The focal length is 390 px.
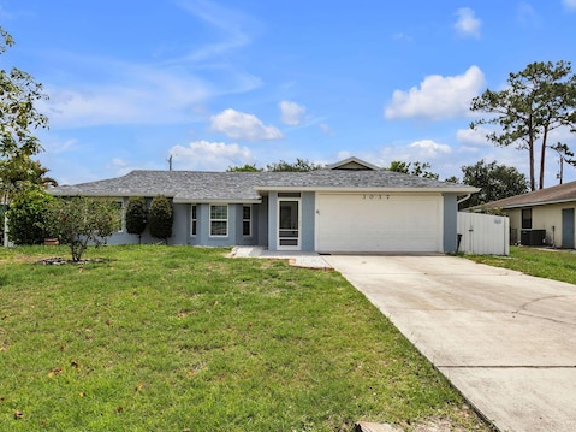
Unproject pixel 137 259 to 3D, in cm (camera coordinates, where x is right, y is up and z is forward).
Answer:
(-409, -119, 1069)

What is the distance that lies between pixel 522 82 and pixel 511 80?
2.76 feet

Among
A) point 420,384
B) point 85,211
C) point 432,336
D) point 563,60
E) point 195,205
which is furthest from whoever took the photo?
point 563,60

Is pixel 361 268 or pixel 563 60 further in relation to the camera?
pixel 563 60

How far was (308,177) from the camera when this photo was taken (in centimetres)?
1654

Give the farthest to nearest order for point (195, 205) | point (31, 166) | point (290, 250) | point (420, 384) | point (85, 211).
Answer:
point (195, 205)
point (290, 250)
point (85, 211)
point (31, 166)
point (420, 384)

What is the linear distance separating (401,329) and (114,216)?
28.5 ft

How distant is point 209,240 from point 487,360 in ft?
46.9

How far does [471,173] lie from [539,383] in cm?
4440

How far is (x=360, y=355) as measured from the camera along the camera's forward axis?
408cm

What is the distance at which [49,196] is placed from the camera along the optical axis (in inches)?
623

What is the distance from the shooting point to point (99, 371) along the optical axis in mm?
3886

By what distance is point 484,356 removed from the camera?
13.3 ft

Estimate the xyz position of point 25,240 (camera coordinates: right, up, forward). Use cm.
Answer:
(-1018, -95, 1530)

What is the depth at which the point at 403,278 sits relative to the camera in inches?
351

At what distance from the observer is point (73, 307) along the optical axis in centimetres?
586

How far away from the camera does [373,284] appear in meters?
7.98

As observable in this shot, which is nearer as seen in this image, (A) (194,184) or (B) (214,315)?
(B) (214,315)

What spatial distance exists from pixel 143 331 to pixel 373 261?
8414mm

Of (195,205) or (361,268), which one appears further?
(195,205)

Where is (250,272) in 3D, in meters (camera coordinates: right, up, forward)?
(-0.81, -1.23, 8.45)

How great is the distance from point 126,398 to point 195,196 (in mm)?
14163

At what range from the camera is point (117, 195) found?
58.1ft
